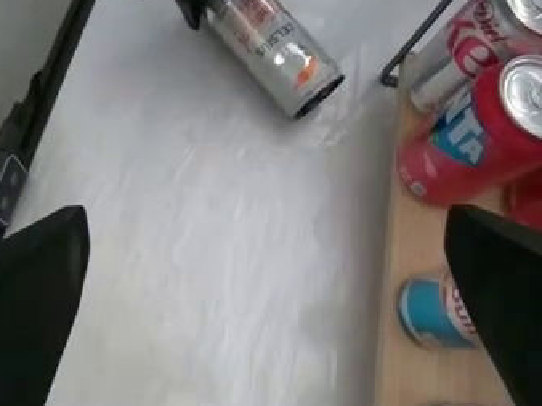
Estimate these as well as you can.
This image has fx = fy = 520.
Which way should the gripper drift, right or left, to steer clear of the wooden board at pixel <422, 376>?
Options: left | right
left
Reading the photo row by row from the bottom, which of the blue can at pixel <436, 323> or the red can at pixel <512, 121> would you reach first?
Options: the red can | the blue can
the blue can
